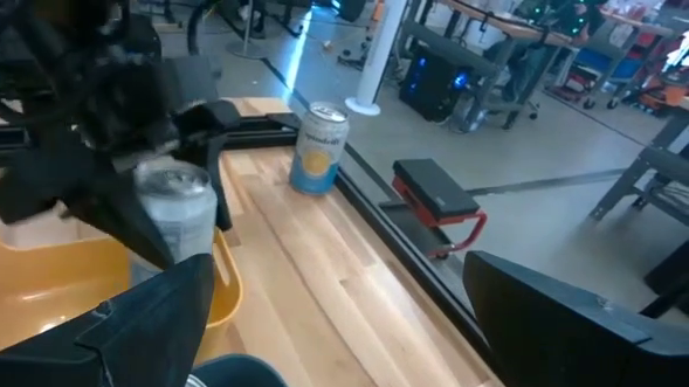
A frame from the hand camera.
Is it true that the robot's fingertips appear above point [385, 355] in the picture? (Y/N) Y
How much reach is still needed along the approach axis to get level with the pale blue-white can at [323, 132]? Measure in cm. 40.1 centimetres
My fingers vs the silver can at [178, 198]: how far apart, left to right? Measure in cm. left by 10.6 centimetres
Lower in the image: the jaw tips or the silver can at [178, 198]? the jaw tips
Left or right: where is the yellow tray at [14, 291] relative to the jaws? left
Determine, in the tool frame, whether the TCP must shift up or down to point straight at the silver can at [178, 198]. down
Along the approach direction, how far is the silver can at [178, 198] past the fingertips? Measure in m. 0.157 metres
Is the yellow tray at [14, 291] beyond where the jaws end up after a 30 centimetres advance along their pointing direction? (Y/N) N
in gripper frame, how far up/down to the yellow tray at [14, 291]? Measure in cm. down by 12.7 centimetres
